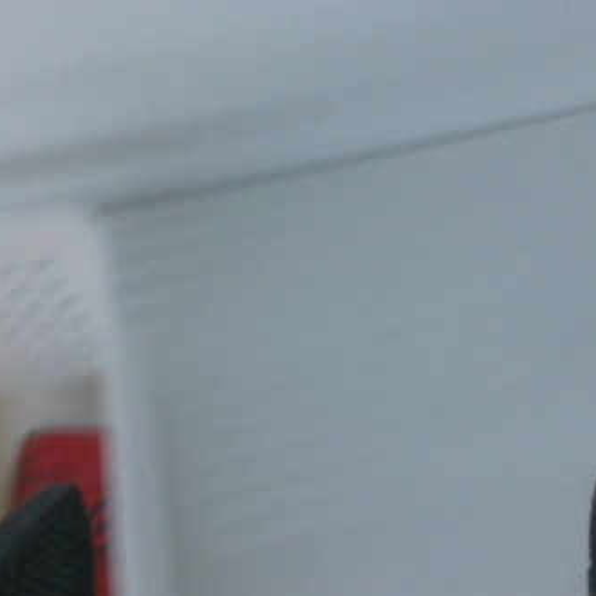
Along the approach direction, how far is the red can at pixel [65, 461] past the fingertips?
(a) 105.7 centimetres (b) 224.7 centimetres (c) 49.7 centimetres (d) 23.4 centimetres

d

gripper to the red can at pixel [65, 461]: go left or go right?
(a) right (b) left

b

